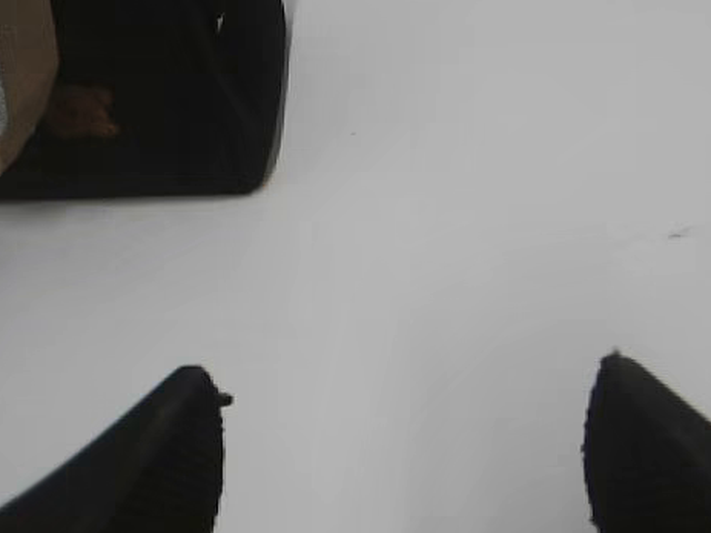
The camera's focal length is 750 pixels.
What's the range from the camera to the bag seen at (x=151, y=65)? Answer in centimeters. 37.4 cm
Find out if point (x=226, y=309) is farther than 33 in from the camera No
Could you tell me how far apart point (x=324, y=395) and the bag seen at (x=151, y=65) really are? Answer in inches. 7.1 in
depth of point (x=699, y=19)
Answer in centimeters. 45.8 cm
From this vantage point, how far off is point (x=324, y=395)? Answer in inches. 14.3 in
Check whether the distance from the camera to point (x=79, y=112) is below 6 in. No
